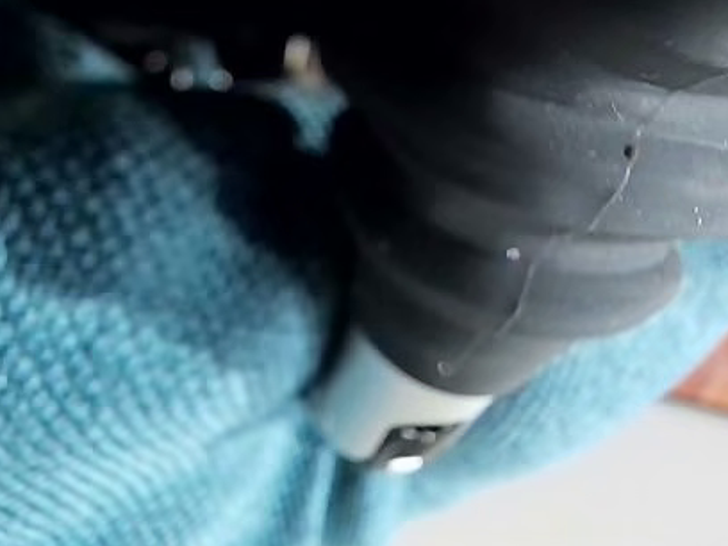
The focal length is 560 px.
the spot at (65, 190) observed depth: 68 mm
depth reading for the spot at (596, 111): 57 mm
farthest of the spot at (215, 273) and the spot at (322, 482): the spot at (322, 482)
